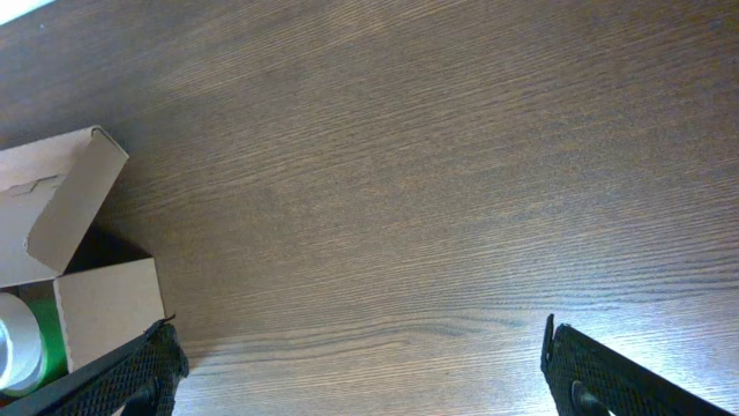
> To look directly at the box at <106, 288>, should a person facing the camera head-on turn left or right? Return JSON.
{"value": "right"}
> Would at least one of these be false in the camera view: 'the whitish tape roll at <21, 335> is left of the gripper', 'the gripper is right of the whitish tape roll'? Return JSON.
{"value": "no"}
> Suppose the planner mirrors the frame horizontally. Which side, left or right, holds the box at <106, 288>? Return JSON.
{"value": "right"}
> If the gripper must move away from the whitish tape roll, should it shift right or left in this view? Return JSON.
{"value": "right"}
